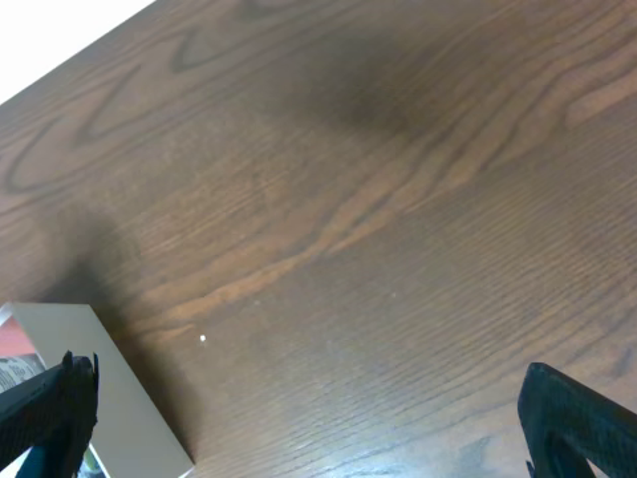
The gap from the gripper tips to the box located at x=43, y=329 is around 34 cm.
